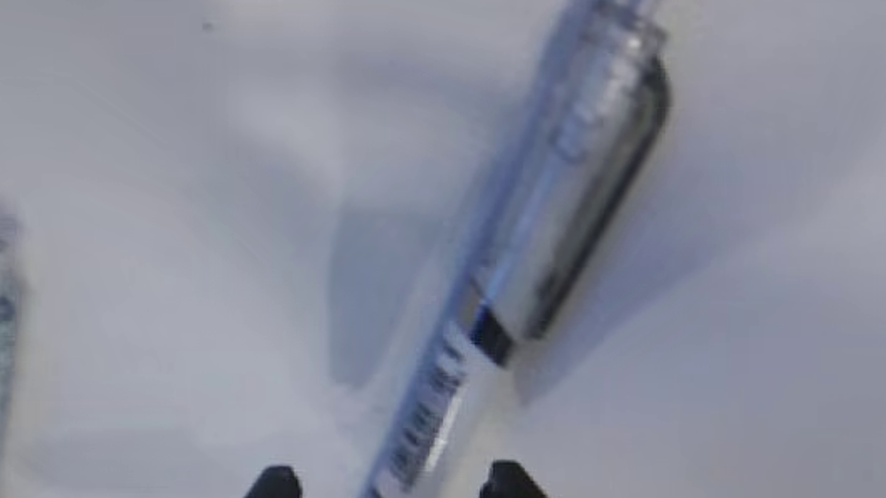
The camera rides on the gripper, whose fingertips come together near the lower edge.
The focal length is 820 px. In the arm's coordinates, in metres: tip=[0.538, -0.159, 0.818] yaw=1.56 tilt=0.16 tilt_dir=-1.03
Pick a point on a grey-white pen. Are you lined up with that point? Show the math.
Grey-white pen: pixel (432, 431)
Where the gripper would land: (394, 433)
Gap right in the image ≈ 0.006 m
Gap up in the image ≈ 0.002 m
Image right, in the arm's axes = (cos(yaw), sin(yaw)) = (cos(1.56), sin(1.56)) = (0.011, 1.000)
Image up, in the arm's axes = (-sin(yaw), cos(yaw)) = (-1.000, 0.011)
Move = gap right × image right + gap up × image up = 0.006 × (0.011, 1.000) + 0.002 × (-1.000, 0.011) = (-0.002, 0.006) m
New position = tip + move = (0.538, -0.159) + (-0.002, 0.006) = (0.536, -0.153) m
Distance to move = √((-0.002)² + 0.006²) = 0.006 m
Lined up (within 0.02 m)? 0.006 < 0.02, so yes
